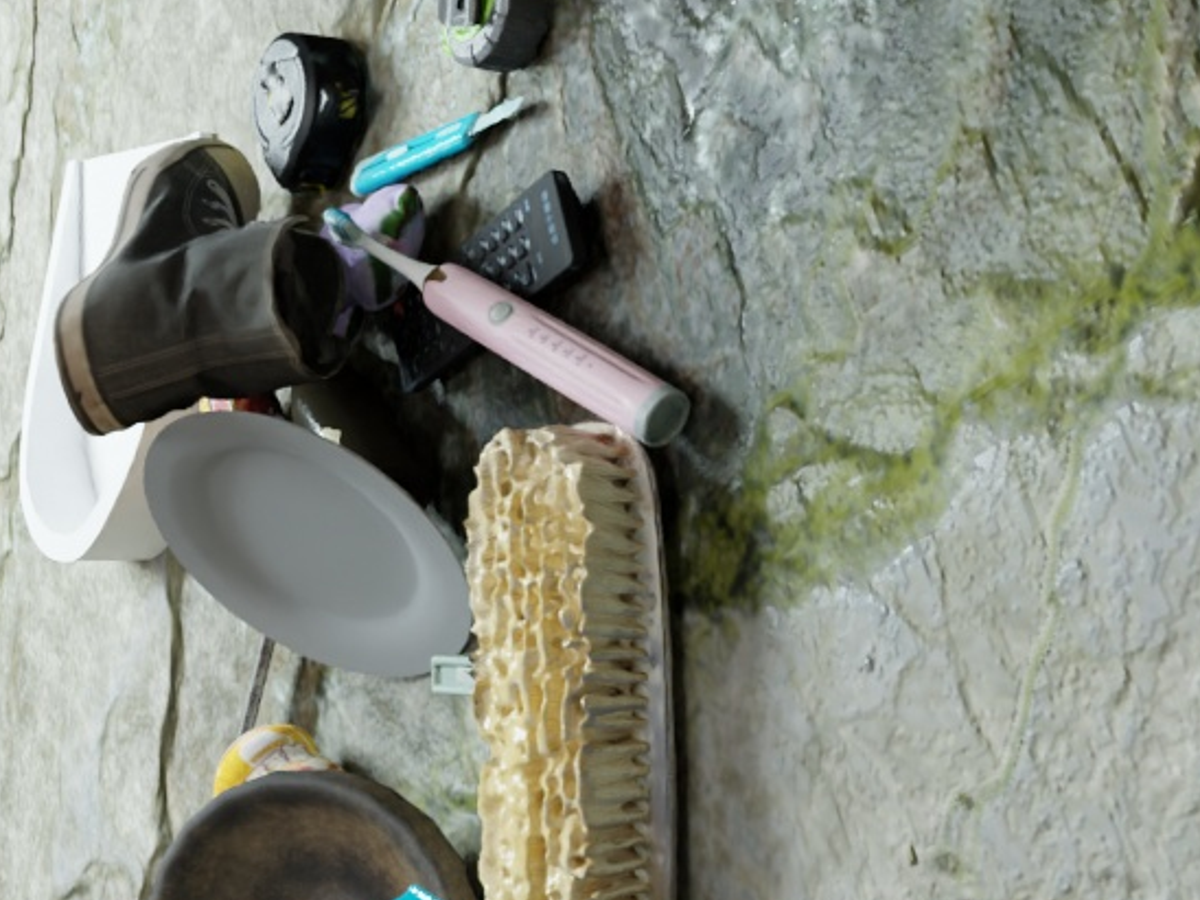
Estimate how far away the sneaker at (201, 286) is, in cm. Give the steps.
Opposite edges: (201, 137), (201, 401)
Physical size across the line of sight ~ 13.1 cm
Size in the image = 401 - 137 = 264 px
Focal length ~ 2010 px
Distance = focal length * physical size / size in the image = 2010 * 13.1 / 264 = 99.7 cm
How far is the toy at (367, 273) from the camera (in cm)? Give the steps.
Opposite edges: (415, 187), (337, 330)
Physical size across the line of sight ~ 8.0 cm
Size in the image = sqrt((415 - 337)**2 + (330 - 187)**2) = 163 px
Distance = focal length * physical size / size in the image = 2010 * 8.0 / 163 = 98.7 cm
